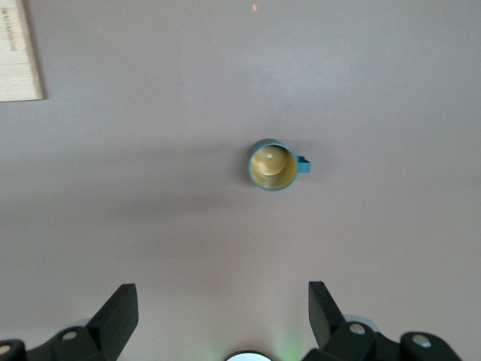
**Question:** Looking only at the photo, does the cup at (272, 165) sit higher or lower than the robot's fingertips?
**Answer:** Higher.

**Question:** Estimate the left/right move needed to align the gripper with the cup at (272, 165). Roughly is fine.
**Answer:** Right: 7 cm.

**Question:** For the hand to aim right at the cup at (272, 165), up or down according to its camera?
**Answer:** Up.

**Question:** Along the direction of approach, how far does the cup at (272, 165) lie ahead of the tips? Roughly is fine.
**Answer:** 41 cm.

